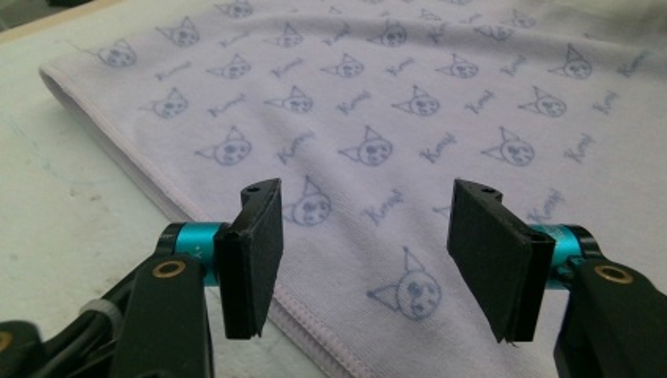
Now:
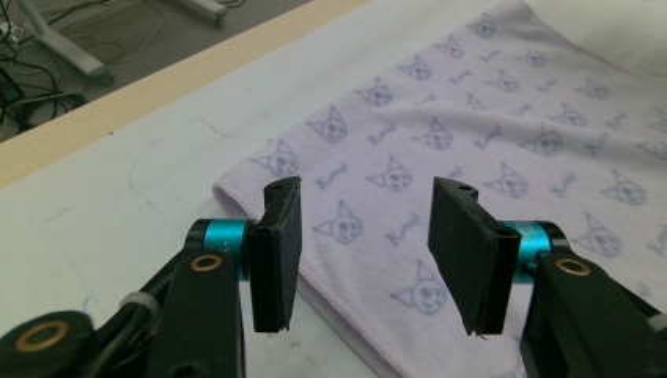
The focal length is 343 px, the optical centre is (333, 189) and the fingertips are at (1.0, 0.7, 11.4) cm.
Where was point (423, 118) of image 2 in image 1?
[278, 25]
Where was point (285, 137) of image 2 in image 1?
[127, 36]
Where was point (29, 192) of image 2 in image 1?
out of view
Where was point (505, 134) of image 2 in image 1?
[354, 32]
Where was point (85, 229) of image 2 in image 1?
out of view
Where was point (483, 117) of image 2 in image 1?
[333, 18]
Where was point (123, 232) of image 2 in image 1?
out of view
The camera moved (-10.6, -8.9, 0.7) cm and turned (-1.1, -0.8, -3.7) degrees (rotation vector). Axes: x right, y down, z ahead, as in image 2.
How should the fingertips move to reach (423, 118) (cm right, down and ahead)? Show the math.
Match in image 1: (278, 25)
Lens distortion: small
Corrected for the turn = (278, 25) rotated by (1.1, 0.8, 3.7) degrees = (293, 14)
Parallax in x = 293 - 423 = -130 px
Pixels from centre = 293 - 333 = -40 px
Depth = (focal length * move right - pixels from centre * move ahead) / parallax = (343 * (-10.6) - (-40) * 0.7) / (-130) = (-3635.8 - (-28)) / (-130) = -3607.8 / (-130) = 27.8 cm
Right of the camera = (x - centre x) * depth / focal length = (423 - 333) * 27.8 / 343 = 7.3 cm
Down from the camera = (y - centre y) * depth / focal length = (118 - 189) * 27.8 / 343 = -5.8 cm
From the fingertips = (right, down, depth) - fingertips = (7.3, -5.8, 27.8) - (1.0, 0.7, 11.4) = (6.3, -6.5, 16.4) cm
Between the fingers? no
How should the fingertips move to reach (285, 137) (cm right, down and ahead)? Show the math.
Match in image 1: (127, 36)
Lens distortion: small
Corrected for the turn = (127, 36) rotated by (1.1, 0.8, 3.7) degrees = (142, 16)
Parallax in x = 142 - 285 = -143 px
Pixels from centre = 142 - 333 = -191 px
Depth = (focal length * move right - pixels from centre * move ahead) / parallax = (343 * (-10.6) - (-191) * 0.7) / (-143) = (-3635.8 - (-133.7)) / (-143) = -3502.1 / (-143) = 24.5 cm
Right of the camera = (x - centre x) * depth / focal length = (285 - 333) * 24.5 / 343 = -3.4 cm
Down from the camera = (y - centre y) * depth / focal length = (137 - 189) * 24.5 / 343 = -3.7 cm
From the fingertips = (right, down, depth) - fingertips = (-3.4, -3.7, 24.5) - (1.0, 0.7, 11.4) = (-4.4, -4.4, 13.1) cm
Between the fingers? no
